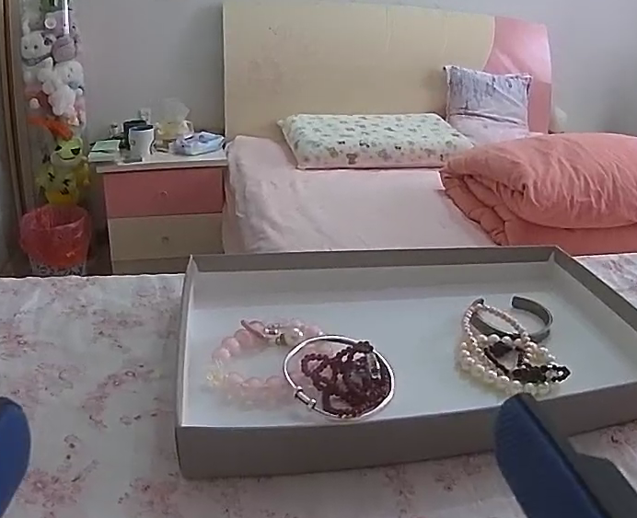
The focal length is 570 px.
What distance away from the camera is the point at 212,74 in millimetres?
2153

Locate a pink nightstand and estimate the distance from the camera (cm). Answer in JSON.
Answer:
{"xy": [160, 198], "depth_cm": 194.8}

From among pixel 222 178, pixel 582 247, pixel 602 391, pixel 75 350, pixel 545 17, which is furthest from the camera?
pixel 545 17

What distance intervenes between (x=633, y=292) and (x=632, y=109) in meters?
2.719

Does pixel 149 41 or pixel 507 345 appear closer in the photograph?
pixel 507 345

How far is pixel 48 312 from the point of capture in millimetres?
404

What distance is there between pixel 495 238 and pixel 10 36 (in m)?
1.917

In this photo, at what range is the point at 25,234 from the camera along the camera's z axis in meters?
1.797

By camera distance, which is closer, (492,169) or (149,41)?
(492,169)

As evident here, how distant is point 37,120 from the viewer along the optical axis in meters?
1.874

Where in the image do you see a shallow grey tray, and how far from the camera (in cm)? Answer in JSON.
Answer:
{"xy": [413, 440], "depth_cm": 27.3}

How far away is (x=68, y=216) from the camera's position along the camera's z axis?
6.368 feet

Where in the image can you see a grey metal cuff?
[527,317]

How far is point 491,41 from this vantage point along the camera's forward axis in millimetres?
2276

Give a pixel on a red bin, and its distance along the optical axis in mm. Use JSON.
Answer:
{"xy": [54, 240], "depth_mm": 1800}

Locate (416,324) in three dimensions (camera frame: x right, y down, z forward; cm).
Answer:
(7.3, 4.8, 41.3)

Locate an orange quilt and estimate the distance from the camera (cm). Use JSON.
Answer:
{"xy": [579, 189], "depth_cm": 124.3}

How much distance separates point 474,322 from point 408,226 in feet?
3.478

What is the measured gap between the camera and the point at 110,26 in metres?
1.984

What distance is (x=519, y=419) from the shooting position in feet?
0.339

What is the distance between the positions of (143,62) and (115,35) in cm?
15.9

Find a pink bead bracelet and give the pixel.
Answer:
(243, 360)

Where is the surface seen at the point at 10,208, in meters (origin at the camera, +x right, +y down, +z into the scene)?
(-1.223, -0.200, 2.014)
